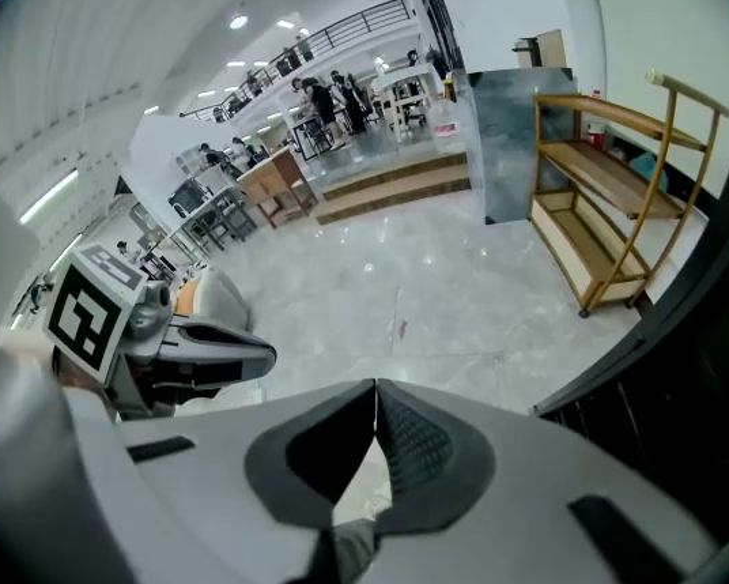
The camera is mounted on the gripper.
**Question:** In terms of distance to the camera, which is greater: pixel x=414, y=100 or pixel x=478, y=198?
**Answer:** Pixel x=414, y=100

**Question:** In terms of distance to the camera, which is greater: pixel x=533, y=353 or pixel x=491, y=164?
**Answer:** Pixel x=491, y=164

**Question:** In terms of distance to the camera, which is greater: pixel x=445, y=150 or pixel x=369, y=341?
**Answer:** Pixel x=445, y=150

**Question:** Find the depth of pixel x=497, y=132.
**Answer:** 27.6 inches

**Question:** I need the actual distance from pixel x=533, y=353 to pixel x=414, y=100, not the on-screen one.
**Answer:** 98.8 inches

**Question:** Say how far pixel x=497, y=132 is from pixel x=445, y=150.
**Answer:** 41.0 inches

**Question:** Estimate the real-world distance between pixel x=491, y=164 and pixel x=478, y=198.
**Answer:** 14.8 inches

